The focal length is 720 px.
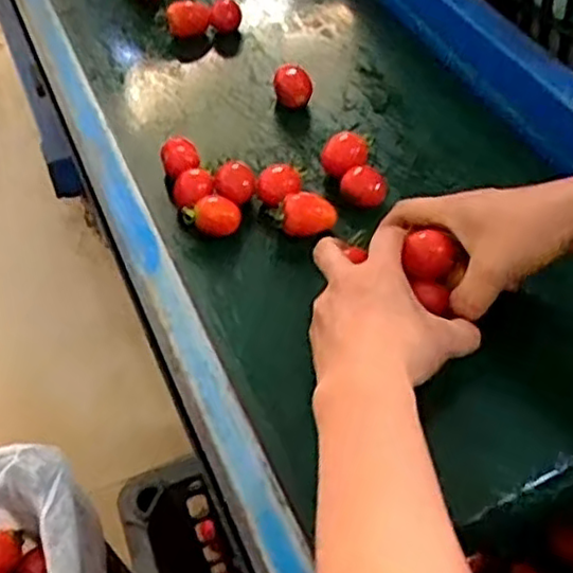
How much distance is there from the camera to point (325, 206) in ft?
1.699

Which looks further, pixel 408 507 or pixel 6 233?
pixel 6 233

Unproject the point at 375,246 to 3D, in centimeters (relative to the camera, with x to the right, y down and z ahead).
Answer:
(5.4, -2.5, 44.5)

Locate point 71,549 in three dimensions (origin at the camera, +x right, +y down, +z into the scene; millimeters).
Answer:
(-134, 164, 449)

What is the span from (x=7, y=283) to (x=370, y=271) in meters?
0.632

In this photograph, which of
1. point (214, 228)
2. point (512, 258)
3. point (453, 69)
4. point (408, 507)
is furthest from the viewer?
point (453, 69)

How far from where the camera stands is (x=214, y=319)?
1.584ft

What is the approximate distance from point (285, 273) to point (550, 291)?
7.00 inches

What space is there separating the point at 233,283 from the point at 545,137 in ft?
0.838

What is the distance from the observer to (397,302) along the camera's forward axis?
0.407 m

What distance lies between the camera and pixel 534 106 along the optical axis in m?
0.542

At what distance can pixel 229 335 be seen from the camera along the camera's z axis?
18.74 inches

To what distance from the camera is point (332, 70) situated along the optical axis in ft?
2.031

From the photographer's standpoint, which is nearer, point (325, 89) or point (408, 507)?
point (408, 507)

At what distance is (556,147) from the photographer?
0.539 meters

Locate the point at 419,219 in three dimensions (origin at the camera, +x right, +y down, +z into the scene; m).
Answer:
(0.086, -0.043, 0.469)

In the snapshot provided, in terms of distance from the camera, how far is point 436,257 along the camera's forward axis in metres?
0.464

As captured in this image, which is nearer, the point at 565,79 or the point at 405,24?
the point at 565,79

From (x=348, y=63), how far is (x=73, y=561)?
1.480 ft

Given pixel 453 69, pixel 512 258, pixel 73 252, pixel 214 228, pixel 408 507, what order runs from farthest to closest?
pixel 73 252 > pixel 453 69 > pixel 214 228 > pixel 512 258 > pixel 408 507

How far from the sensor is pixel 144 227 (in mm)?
466

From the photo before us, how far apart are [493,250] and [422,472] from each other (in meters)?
0.160

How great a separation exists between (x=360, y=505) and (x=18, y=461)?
0.843 feet
